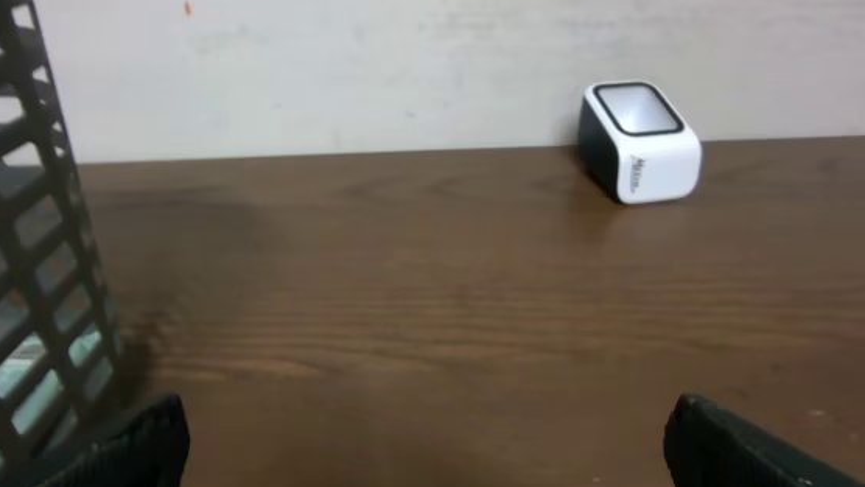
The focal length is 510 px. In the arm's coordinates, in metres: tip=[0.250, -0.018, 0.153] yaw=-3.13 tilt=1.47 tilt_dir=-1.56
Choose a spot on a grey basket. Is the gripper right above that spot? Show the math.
Grey basket: at (19, 335)
Where the gripper would land: below the image
Gap right in the image ≈ -0.158 m
Gap up in the image ≈ 0.084 m
Image right, in the arm's axes = (cos(yaw), sin(yaw)) = (cos(-3.13), sin(-3.13)) = (-1.000, -0.012)
Image up, in the arm's axes = (-sin(yaw), cos(yaw)) = (0.012, -1.000)
Move = gap right × image right + gap up × image up = -0.158 × (-1.000, -0.012) + 0.084 × (0.012, -1.000) = (0.159, -0.082) m
Goal = tip + move = (0.250, -0.018) + (0.159, -0.082) = (0.409, -0.100) m
Distance to move = √(0.159² + (-0.082)²) = 0.179 m
Lined up (within 0.02 m)? 0.179 ≥ 0.02, so no
